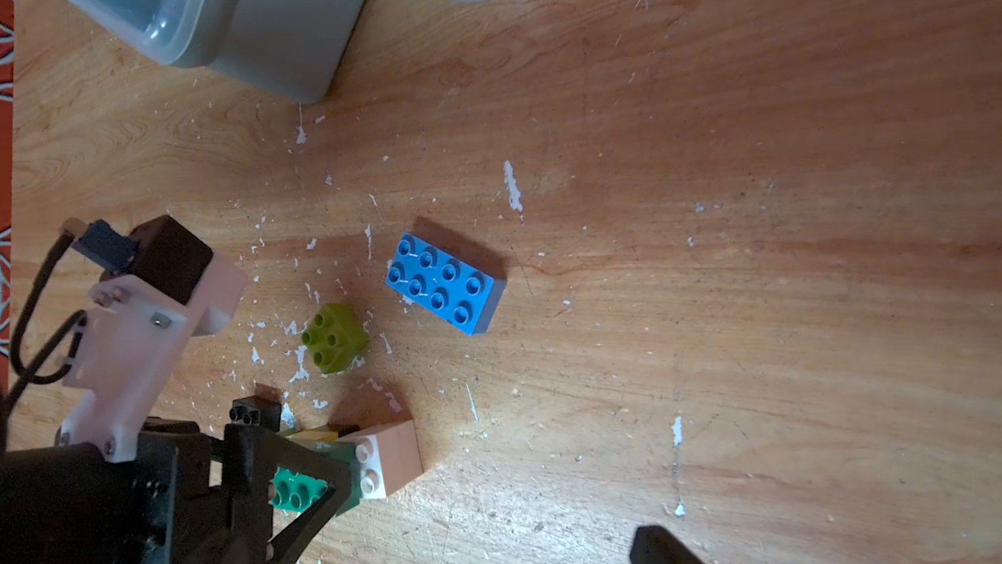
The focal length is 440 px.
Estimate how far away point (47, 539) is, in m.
0.14
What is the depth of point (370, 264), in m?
0.29
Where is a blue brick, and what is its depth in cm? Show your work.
Position in the image: (427, 275)
Edges: (392, 261), (494, 311)
Span in pixels = √((494 - 392)² + (311 - 261)²) = 114 px
Physical span ≈ 6.5 cm
Distance = focal length × physical span / span in pixels = 440 × 6.5 / 114 = 25.1 cm
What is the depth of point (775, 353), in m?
0.18
